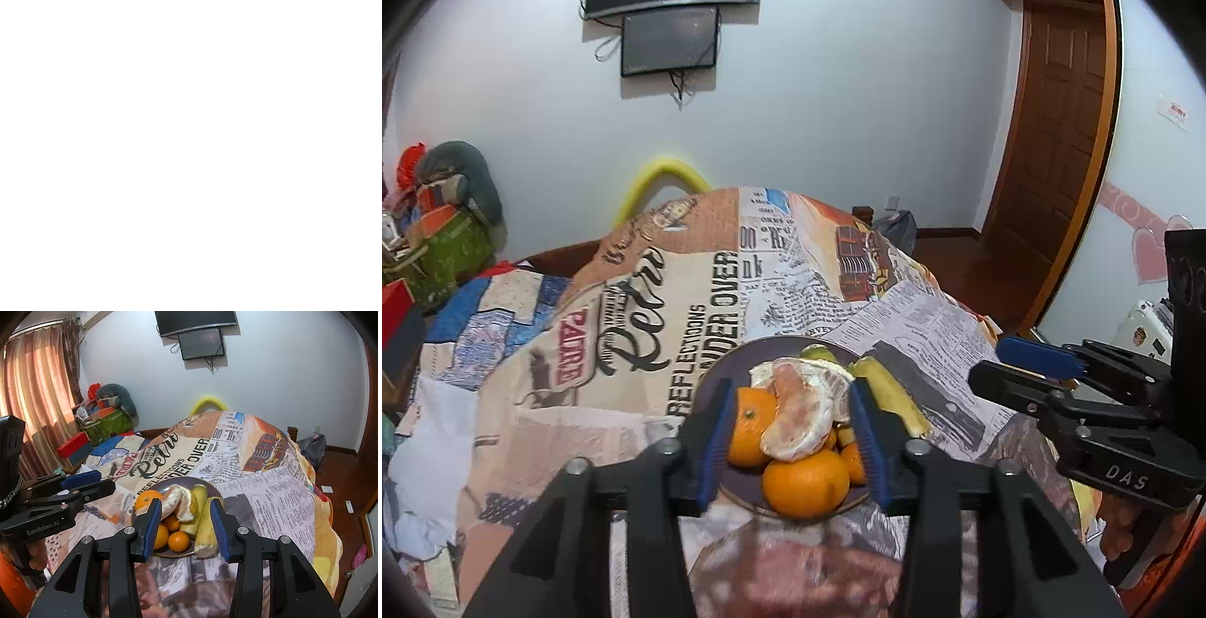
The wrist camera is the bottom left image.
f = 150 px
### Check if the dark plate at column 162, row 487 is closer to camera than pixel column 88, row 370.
yes

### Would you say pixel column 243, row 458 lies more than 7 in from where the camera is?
yes

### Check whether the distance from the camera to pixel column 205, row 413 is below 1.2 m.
yes

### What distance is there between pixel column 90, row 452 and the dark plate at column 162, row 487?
around 1001 mm

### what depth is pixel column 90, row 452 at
around 1018 mm

